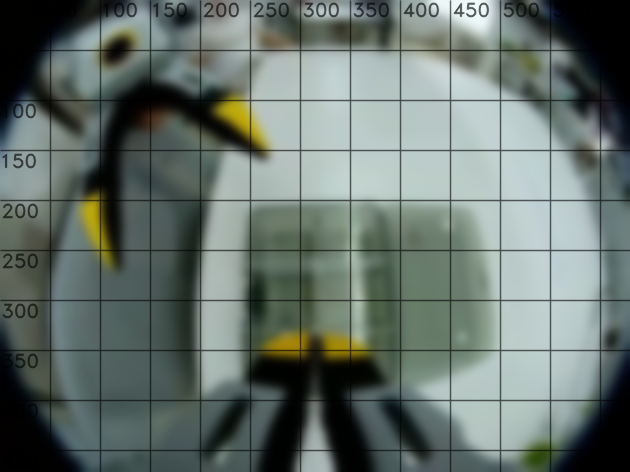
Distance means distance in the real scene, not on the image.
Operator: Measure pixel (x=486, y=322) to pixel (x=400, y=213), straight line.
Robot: roughly 5.8in
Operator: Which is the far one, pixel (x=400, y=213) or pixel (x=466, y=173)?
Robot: Probably pixel (x=466, y=173).
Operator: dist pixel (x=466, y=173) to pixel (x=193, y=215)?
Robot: Somewhere around 16.5in.
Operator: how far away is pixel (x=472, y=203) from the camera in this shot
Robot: The camera is 8.8in from pixel (x=472, y=203).
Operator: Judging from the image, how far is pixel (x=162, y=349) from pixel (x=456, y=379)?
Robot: Around 13.7in.
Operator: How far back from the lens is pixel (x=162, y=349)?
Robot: The camera is 7.1in from pixel (x=162, y=349).
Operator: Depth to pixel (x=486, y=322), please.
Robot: Around 5.7in.
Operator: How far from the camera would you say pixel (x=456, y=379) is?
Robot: It's about 6.0in away.
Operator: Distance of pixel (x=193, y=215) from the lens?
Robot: Roughly 10.9in.
